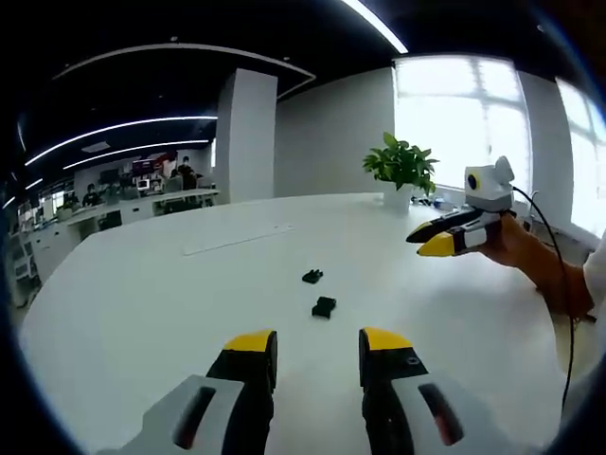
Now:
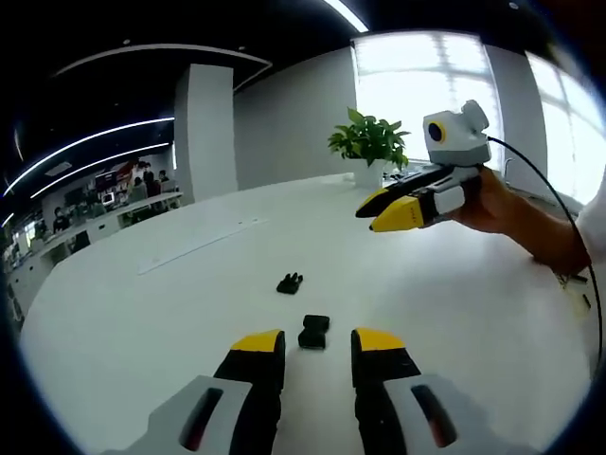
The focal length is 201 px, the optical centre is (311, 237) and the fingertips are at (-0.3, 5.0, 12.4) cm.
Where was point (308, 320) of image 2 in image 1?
[320, 300]
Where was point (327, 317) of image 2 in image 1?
[334, 299]
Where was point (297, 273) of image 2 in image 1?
[319, 270]
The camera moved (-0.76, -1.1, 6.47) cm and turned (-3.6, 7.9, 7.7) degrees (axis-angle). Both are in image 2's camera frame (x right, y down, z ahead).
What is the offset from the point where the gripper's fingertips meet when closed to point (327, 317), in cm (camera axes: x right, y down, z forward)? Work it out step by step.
Same point in image 1: (334, 299)
Lens distortion: small
Corrected for the turn = (334, 299) rotated by (3.6, -7.9, -7.7) degrees = (313, 283)
Parallax in y = 283 - 317 = -34 px
Pixels from centre = 283 - 237 = 46 px
Depth = (focal length * move down - pixels from centre * move ahead) / parallax = (201 * (-1.1) - 46 * 6.47) / (-34) = (-221.1 - 297.62) / (-34) = -518.72 / (-34) = 15.3 cm
Right of the camera: about 1.3 cm
Down from the camera: about 6.4 cm
Offset = (right, down, depth) - fingertips = (1.3, 6.4, 15.3) - (-0.3, 5.0, 12.4) = (1.6, 1.4, 2.9) cm
Would the fingertips close on that exact spot? no
